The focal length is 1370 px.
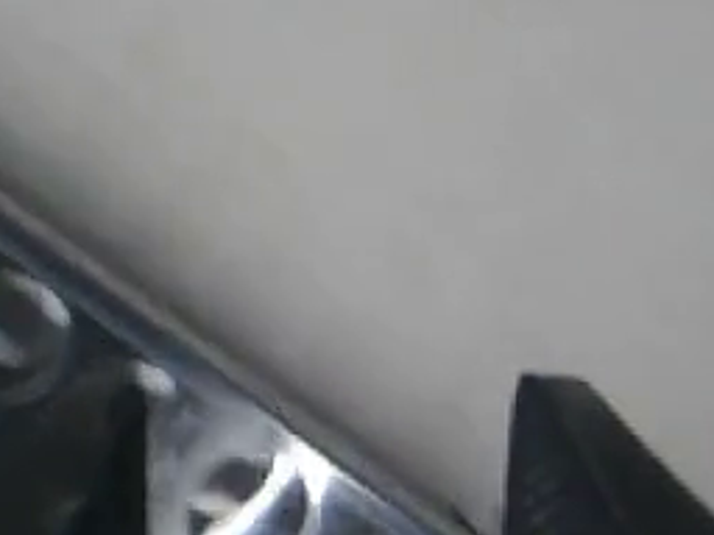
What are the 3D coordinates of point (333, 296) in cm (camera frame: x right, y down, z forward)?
(-0.6, 0.7, 32.8)

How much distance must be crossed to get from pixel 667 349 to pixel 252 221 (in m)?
0.108

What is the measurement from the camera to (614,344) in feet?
1.122

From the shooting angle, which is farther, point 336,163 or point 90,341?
point 336,163

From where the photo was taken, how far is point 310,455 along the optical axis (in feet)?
0.781

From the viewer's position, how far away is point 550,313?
0.338 metres

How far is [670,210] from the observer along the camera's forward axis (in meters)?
0.343

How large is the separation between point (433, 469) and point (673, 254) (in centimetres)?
7.9

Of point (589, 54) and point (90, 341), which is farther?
point (589, 54)

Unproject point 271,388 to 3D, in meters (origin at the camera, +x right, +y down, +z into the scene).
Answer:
(-0.020, 0.028, 0.326)

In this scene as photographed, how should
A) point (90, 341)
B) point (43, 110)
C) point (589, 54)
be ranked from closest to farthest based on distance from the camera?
1. point (90, 341)
2. point (43, 110)
3. point (589, 54)

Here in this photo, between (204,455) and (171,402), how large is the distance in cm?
1.1

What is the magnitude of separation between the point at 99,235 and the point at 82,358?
0.087 metres

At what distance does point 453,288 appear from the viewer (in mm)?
333

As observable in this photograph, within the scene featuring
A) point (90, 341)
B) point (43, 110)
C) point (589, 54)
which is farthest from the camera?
point (589, 54)

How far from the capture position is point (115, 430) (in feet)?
0.341

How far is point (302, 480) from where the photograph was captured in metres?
0.239

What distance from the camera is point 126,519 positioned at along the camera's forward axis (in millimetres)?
110

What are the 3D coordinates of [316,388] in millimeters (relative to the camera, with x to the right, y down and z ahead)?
(-10, 28, 328)

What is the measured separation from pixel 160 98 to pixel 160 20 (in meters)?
0.018

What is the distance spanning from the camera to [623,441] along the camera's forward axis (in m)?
0.107
